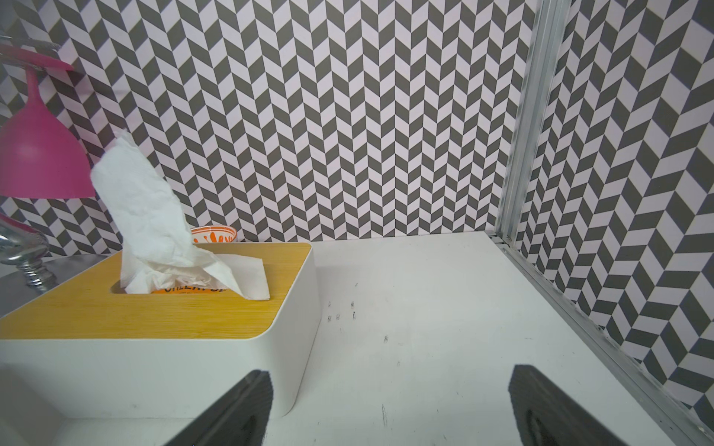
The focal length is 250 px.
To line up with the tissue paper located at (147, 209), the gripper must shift left.
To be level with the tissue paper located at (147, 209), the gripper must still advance four inches.
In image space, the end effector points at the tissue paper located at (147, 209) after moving up.
